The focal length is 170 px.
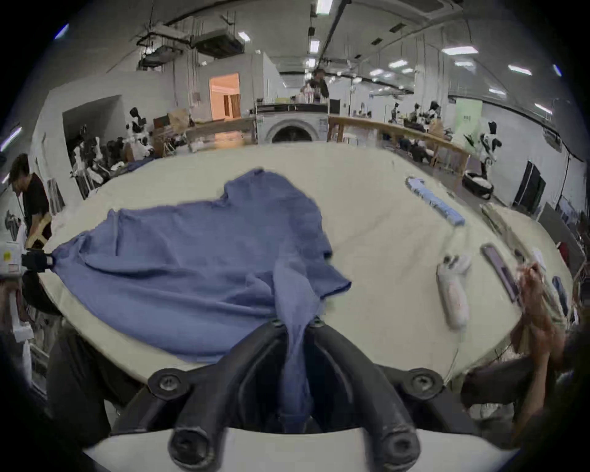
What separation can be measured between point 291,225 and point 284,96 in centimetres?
796.1

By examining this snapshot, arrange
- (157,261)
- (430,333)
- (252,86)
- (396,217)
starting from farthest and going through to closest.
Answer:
(252,86) → (396,217) → (157,261) → (430,333)

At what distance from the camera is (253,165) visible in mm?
597

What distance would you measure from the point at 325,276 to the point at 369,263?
84 millimetres

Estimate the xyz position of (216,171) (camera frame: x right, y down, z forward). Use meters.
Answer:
(-0.285, -0.236, 0.568)

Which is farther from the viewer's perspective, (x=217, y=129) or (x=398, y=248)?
(x=217, y=129)

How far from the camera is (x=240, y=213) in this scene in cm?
31.8

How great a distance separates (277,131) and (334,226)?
1315 mm

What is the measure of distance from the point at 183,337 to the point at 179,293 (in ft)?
0.17

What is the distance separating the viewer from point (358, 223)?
1.043 ft

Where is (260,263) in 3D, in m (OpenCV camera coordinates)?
(-0.039, 0.031, 0.189)

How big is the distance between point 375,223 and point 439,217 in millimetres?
223

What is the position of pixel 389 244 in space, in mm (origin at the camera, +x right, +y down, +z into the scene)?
(163, 14, 273)

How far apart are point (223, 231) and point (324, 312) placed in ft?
0.66

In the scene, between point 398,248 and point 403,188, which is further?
point 403,188

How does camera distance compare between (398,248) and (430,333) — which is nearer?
(430,333)

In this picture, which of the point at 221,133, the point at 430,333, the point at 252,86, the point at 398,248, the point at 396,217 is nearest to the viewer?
the point at 430,333

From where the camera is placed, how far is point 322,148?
0.81m

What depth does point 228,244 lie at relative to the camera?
244mm

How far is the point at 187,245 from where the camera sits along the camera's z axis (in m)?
0.25

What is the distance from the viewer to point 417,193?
17.70 inches

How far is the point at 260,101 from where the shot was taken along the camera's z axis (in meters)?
2.22

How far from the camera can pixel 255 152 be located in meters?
0.77
